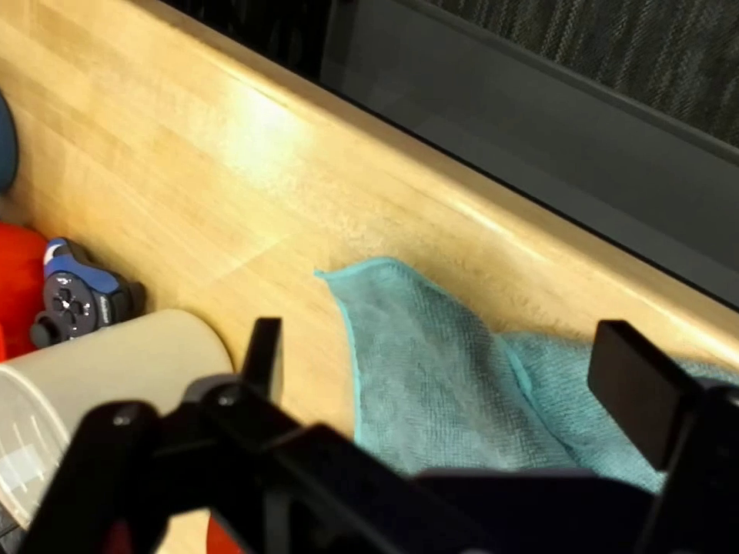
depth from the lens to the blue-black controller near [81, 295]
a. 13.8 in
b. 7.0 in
a.
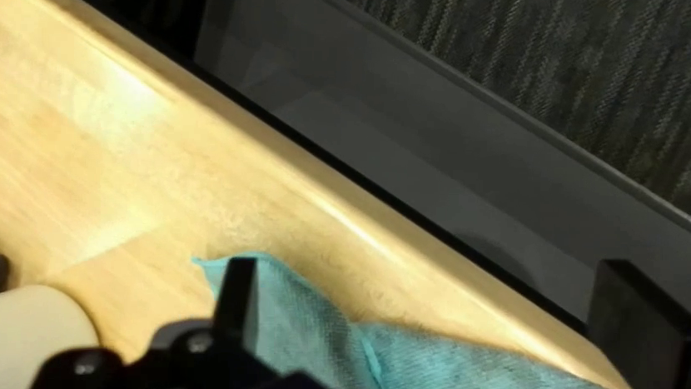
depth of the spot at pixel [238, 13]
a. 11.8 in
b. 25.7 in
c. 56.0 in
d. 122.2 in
c.
